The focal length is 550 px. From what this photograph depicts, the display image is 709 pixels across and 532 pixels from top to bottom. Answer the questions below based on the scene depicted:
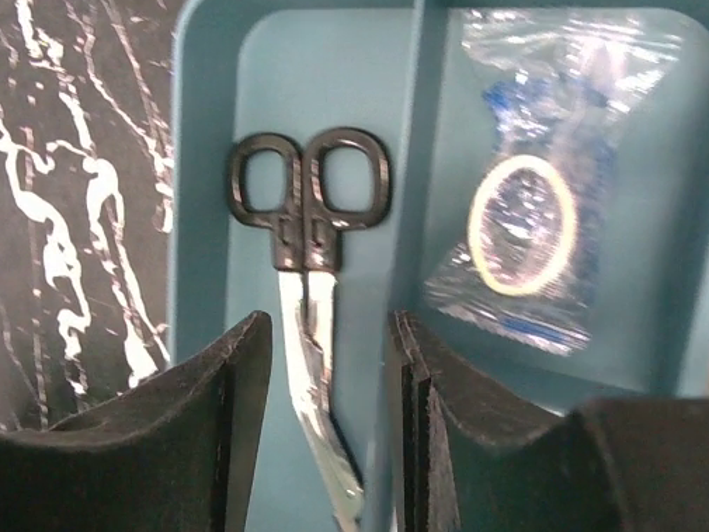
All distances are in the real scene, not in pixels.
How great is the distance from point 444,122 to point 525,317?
63 millimetres

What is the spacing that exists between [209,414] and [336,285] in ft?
0.365

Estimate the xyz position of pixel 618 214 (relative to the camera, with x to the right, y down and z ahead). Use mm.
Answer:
(72, -14, 149)

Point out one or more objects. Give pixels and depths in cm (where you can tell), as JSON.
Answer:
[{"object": "pale ring", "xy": [532, 212]}, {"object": "flat dark-teal divided tray", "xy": [315, 72], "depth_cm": 18.1}]

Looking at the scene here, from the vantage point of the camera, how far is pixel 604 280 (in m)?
0.154

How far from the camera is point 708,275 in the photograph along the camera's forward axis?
12.2 centimetres

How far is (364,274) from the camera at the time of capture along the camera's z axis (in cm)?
18.5

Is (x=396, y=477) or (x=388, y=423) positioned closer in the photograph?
(x=396, y=477)

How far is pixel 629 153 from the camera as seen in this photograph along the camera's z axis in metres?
0.146

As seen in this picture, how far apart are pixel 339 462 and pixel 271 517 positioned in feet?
0.142

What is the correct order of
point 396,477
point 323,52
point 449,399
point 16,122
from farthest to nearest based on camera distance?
1. point 16,122
2. point 323,52
3. point 396,477
4. point 449,399

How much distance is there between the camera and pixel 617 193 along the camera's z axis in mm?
148

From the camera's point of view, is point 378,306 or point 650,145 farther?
point 378,306

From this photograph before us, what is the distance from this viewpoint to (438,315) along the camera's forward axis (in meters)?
0.176

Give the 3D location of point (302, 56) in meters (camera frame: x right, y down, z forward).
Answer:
(-0.017, -0.069, 0.181)

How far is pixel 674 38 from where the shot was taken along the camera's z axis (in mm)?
137

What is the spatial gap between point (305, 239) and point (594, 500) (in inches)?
6.27

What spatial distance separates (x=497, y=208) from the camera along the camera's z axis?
0.502 feet
